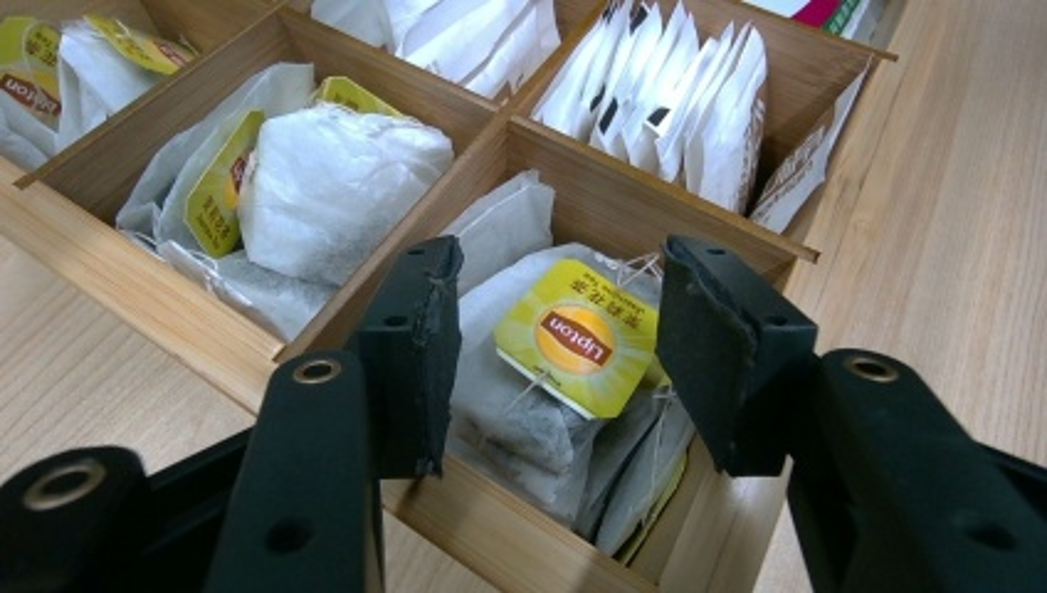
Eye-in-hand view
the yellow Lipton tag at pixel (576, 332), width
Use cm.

2.7

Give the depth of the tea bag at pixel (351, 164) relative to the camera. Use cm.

11.9

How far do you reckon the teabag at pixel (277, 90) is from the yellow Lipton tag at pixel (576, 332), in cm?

8.9

